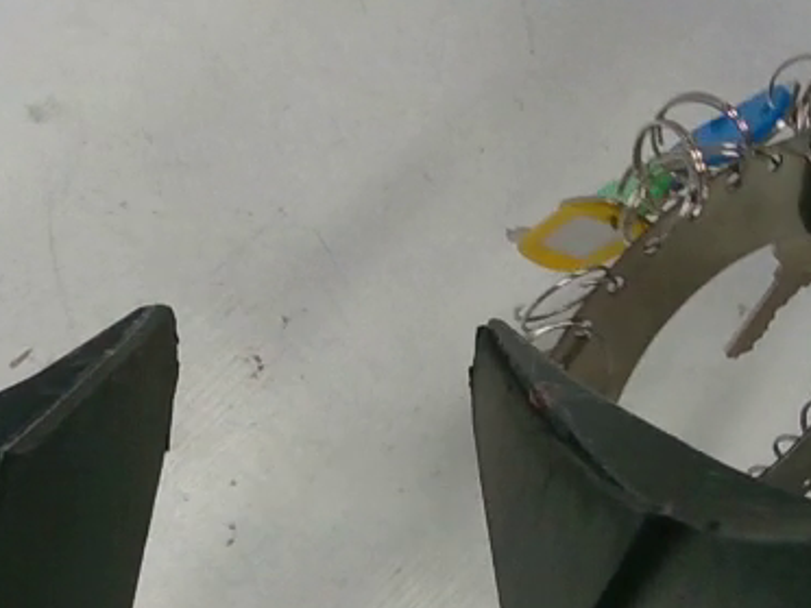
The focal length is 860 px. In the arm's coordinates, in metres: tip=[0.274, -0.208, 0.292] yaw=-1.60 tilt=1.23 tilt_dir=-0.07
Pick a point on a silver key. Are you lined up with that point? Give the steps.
Silver key: pixel (805, 258)
Where the gripper would land if lowered straight down: (270, 464)
Gap right in the image ≈ 0.123 m
Gap up in the image ≈ 0.033 m
Image right, in the arm's axes = (cos(yaw), sin(yaw)) = (cos(-1.60), sin(-1.60)) = (-0.029, -1.000)
Image up, in the arm's axes = (-sin(yaw), cos(yaw)) = (1.000, -0.029)
Move = gap right × image right + gap up × image up = 0.123 × (-0.029, -1.000) + 0.033 × (1.000, -0.029) = (0.029, -0.124) m
Goal = tip + move = (0.274, -0.208) + (0.029, -0.124) = (0.303, -0.332) m
Distance to move = √(0.029² + (-0.124)²) = 0.127 m
Lined up (within 0.02 m)? 0.127 ≥ 0.02, so no
